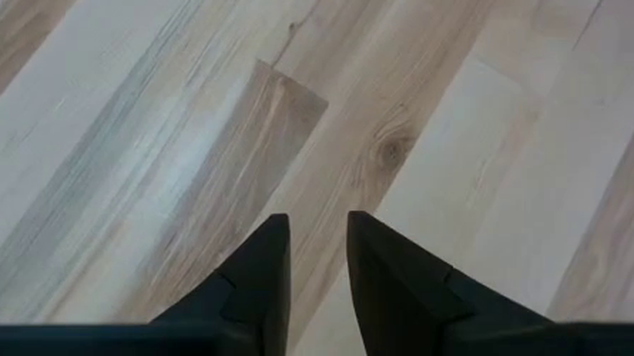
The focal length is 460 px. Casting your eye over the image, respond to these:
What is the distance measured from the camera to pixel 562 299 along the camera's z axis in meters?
0.219

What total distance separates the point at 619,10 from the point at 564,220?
0.114 meters

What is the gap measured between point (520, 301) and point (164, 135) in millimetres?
177

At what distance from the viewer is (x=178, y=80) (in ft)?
0.694

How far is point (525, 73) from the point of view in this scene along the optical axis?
23.3cm

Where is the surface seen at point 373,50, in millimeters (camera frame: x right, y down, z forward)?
(27, -62, 226)

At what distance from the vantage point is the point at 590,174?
9.04 inches

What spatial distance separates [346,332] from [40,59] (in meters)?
0.189

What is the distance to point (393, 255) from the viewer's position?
0.083m

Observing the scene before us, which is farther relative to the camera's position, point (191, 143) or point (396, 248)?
point (191, 143)

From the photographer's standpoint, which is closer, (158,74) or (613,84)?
(158,74)

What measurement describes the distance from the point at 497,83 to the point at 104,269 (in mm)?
203

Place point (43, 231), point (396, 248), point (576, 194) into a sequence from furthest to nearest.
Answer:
point (576, 194), point (43, 231), point (396, 248)

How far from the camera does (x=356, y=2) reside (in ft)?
0.749

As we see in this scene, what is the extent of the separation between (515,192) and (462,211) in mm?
27

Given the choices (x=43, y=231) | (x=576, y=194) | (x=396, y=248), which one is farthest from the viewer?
(x=576, y=194)

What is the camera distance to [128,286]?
0.196 metres

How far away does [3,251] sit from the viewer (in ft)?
0.628

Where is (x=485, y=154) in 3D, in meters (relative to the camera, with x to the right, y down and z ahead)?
(0.079, -0.011, 0.225)

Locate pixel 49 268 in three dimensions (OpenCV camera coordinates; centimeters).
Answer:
(-11.7, 4.0, 19.3)

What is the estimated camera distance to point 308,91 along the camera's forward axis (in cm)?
21.9

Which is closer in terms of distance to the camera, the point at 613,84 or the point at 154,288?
the point at 154,288

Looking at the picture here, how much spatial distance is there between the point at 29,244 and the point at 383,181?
16.1 cm
